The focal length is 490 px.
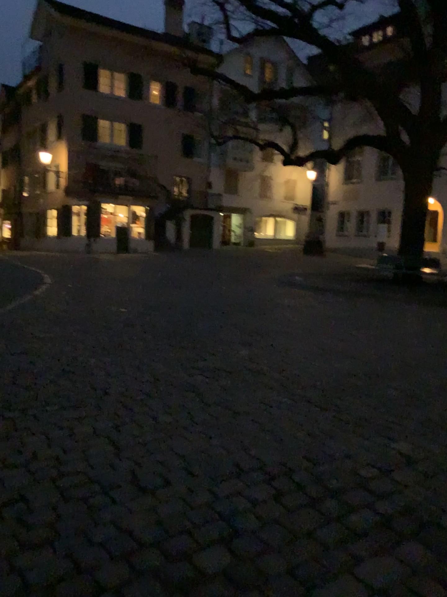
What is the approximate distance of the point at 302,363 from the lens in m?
4.91

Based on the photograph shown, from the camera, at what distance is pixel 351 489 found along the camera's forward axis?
2.52m

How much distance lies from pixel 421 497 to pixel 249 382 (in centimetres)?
194

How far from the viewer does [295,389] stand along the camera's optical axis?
161 inches

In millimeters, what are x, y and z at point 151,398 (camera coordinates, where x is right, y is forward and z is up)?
(-543, 3717, -813)

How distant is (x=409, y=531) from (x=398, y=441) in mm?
1001

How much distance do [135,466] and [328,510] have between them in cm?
104

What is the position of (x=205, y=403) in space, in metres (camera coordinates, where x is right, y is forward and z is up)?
(-0.13, 3.67, -0.84)

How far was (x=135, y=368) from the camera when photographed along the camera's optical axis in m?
4.47

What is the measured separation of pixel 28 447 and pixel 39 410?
1.95 feet

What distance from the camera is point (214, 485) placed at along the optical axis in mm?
2492

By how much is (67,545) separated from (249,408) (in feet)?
6.04

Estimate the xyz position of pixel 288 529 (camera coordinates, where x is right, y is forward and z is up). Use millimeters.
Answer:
(294, 2166, -1053)

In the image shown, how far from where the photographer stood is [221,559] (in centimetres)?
194

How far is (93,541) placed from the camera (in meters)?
2.01

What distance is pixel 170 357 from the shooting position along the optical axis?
4.91 metres

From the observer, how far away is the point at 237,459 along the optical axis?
9.14ft
